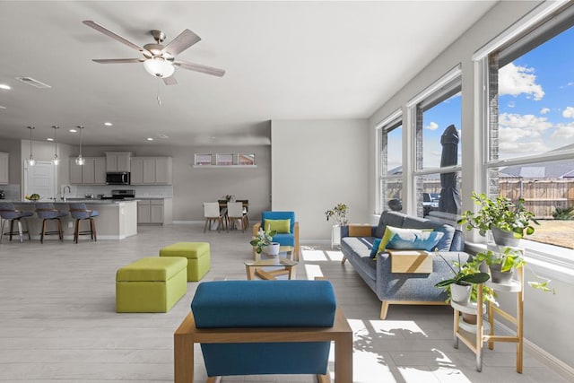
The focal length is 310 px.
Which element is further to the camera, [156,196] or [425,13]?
[156,196]

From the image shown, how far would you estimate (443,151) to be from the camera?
12.9 ft

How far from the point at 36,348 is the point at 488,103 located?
4377 millimetres

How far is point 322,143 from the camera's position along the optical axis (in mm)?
6848

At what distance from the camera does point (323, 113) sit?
20.8 ft

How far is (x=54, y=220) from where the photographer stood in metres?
7.29

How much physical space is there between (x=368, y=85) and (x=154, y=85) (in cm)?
325

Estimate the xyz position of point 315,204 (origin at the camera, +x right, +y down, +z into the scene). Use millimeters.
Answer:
(622, 276, 6836)

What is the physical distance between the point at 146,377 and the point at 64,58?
3715mm

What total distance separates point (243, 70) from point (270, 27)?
3.86 feet

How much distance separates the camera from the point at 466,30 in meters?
3.15

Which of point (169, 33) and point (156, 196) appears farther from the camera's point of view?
point (156, 196)

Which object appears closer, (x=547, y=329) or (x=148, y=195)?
(x=547, y=329)

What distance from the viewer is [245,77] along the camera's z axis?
4375mm

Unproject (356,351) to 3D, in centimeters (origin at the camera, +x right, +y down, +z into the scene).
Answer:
(52, 119, 231)

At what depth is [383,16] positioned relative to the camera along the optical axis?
283 cm

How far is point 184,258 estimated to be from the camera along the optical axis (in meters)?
3.60

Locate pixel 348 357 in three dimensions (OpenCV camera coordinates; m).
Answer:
(0.26, 0.72, 1.34)

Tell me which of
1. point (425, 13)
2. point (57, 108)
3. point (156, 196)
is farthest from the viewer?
point (156, 196)

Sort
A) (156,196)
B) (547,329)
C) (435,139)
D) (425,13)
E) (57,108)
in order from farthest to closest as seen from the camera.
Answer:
(156,196)
(57,108)
(435,139)
(425,13)
(547,329)

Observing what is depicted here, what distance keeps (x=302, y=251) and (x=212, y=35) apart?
13.0 feet

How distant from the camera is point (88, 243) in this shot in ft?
22.1

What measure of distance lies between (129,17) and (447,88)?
3560mm
